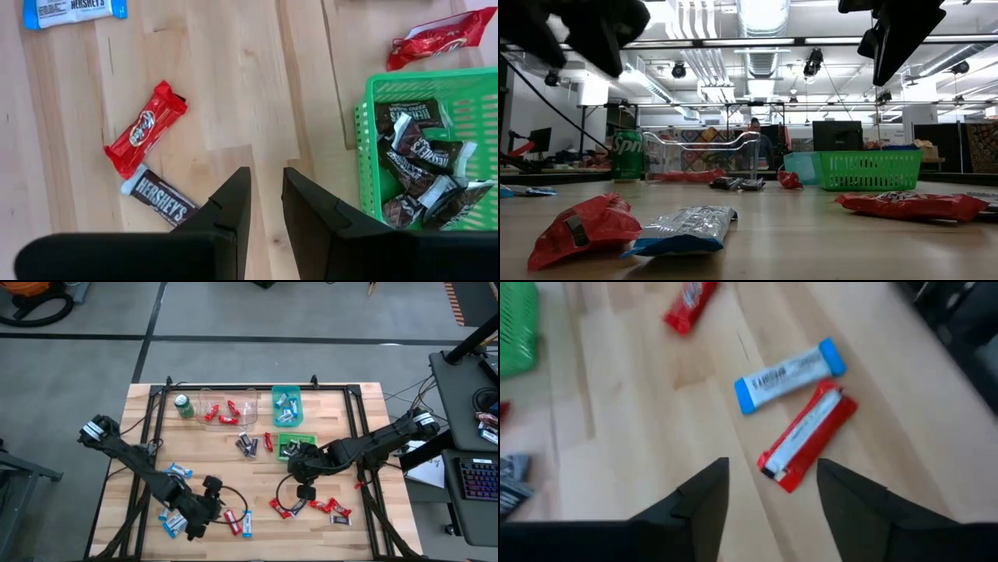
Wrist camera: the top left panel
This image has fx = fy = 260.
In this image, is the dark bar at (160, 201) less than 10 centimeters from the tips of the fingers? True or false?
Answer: false
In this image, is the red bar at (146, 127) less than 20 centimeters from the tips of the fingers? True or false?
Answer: true
